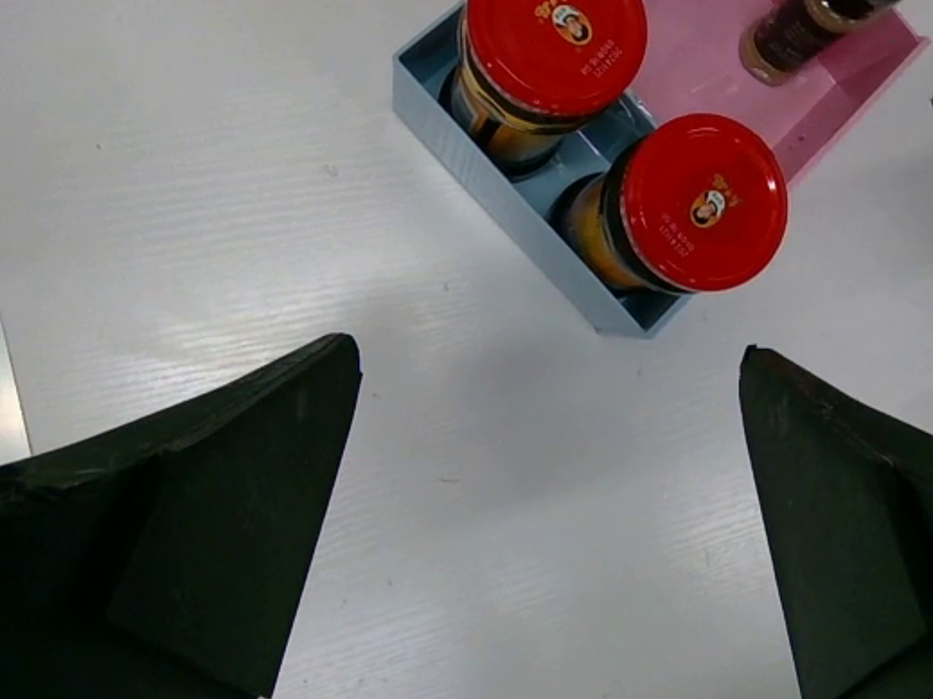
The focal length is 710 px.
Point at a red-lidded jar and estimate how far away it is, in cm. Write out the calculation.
Pixel: (550, 29)
Endpoints: (459, 27), (628, 84)
Size in the image = sqrt((628 - 459)**2 + (84 - 27)**2) = 178 px
Real size ~ 6.2 cm
Distance from the camera = focal length * real size / size in the image = 710 * 6.2 / 178 = 24.7 cm
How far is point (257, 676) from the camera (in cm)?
10.7
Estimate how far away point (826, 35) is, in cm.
35.8
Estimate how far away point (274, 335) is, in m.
0.342
